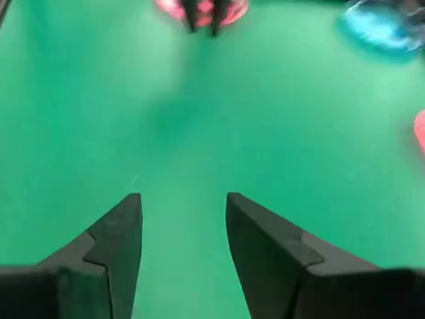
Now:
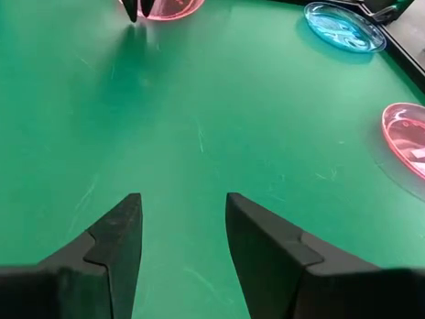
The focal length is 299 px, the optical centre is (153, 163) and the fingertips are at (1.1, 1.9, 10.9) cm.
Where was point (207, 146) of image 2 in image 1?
[239, 147]
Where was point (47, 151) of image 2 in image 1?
[93, 149]
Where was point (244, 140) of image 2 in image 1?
[276, 142]
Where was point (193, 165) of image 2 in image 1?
[223, 165]
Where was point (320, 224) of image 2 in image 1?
[341, 225]
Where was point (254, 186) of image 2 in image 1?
[280, 186]
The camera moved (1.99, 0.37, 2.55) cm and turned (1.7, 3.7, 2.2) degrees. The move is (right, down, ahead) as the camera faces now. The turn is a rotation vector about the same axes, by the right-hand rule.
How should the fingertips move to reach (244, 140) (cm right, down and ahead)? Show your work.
Same point in image 1: (276, 142)
Lens distortion: small
With the camera's turn undone = (276, 142) rotated by (-1.7, -3.7, -2.2) degrees = (253, 147)
Parallax in x = 253 - 244 = 9 px, too small to triangulate
Depth ≈ 33.7 cm
Right of the camera = (x - centre x) × depth / focal length = (244 - 153) × 33.7 / 299 = 10.3 cm
Down from the camera = (y - centre y) × depth / focal length = (140 - 163) × 33.7 / 299 = -2.6 cm
From the fingertips = (right, down, depth) - fingertips = (10.3, -2.6, 33.7) - (1.1, 1.9, 10.9) = (9.2, -4.5, 22.8) cm
If I closed now, would that point be between the fingertips? no
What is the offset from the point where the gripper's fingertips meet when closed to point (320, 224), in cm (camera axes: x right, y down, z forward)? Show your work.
Same point in image 1: (341, 225)
Lens distortion: small
With the camera's turn undone = (341, 225) rotated by (-1.7, -3.7, -2.2) degrees = (318, 225)
Parallax in x = 318 - 320 = -2 px, too small to triangulate
Depth ≈ 29.0 cm
Right of the camera ≈ 16.4 cm
Down from the camera ≈ 5.9 cm
From the fingertips = (right, down, depth) - fingertips = (16.4, 5.9, 29.0) - (1.1, 1.9, 10.9) = (15.3, 4.0, 18.1) cm
If I closed now, would that point be between the fingertips? no
